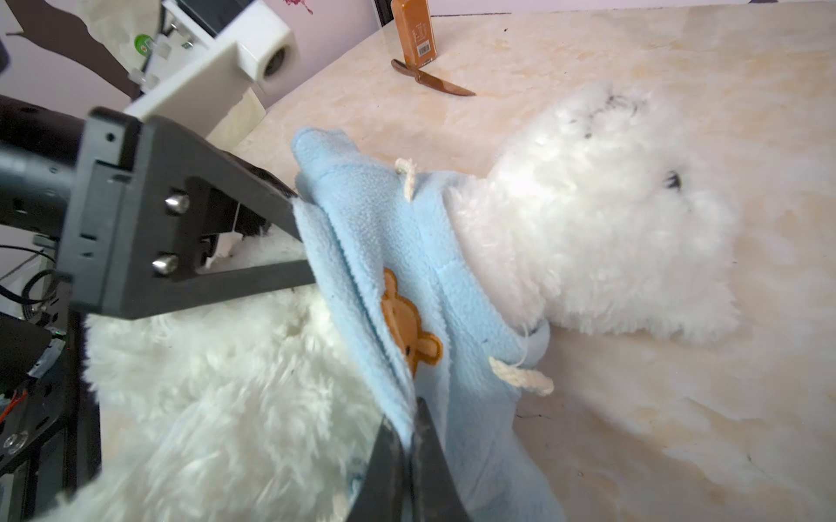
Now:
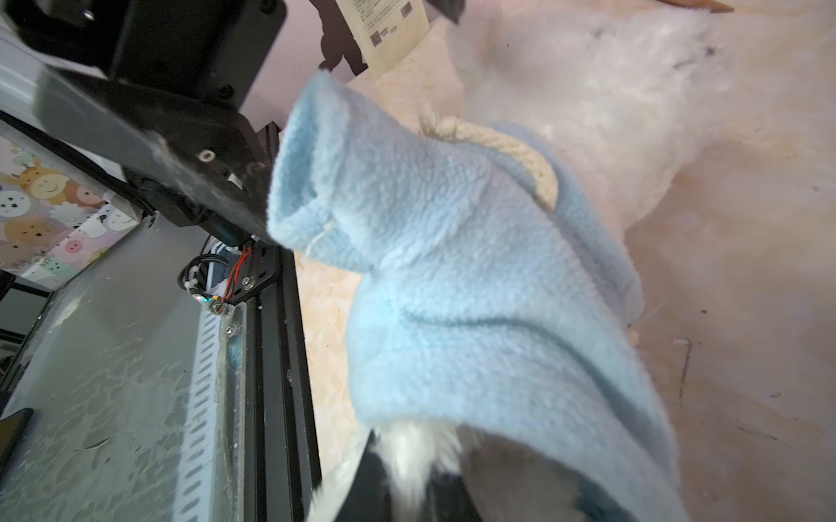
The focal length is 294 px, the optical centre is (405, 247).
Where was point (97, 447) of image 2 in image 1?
out of view
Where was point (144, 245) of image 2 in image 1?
out of view
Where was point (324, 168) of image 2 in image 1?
moved
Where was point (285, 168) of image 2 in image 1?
moved
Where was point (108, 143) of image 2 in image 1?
moved
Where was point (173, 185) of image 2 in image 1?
moved
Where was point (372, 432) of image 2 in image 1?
moved
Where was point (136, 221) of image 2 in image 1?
out of view
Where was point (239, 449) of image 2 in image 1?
out of view
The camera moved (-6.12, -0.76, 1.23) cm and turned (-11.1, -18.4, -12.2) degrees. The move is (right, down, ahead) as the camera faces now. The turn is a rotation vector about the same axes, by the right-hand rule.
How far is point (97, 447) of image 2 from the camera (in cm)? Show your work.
In image 1: out of view, so can't triangulate
Depth ≈ 30.6 cm
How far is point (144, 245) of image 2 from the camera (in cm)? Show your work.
In image 1: out of view, so can't triangulate
Depth ≈ 53.8 cm
